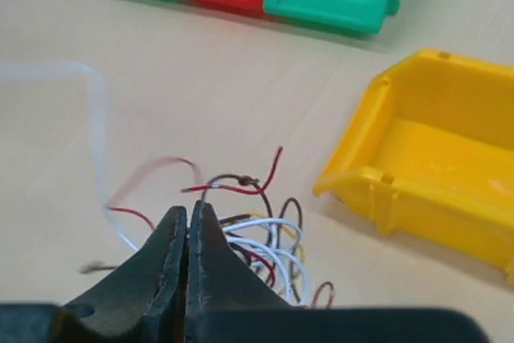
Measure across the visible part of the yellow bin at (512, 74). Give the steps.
Physical size ≈ 12.9 cm
Opposite edges: (457, 250), (496, 65)
Size in the image = √((496 - 457)² + (250 - 65)²) = 189 px
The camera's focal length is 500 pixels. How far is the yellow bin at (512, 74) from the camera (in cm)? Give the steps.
Distance from the camera = focal length × physical size / size in the image = 500 × 12.9 / 189 = 34.1 cm
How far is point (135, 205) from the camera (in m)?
0.444
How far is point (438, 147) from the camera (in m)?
0.397
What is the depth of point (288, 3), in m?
0.492
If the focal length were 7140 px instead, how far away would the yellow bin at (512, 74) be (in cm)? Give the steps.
Distance from the camera = focal length × physical size / size in the image = 7140 × 12.9 / 189 = 487.3 cm
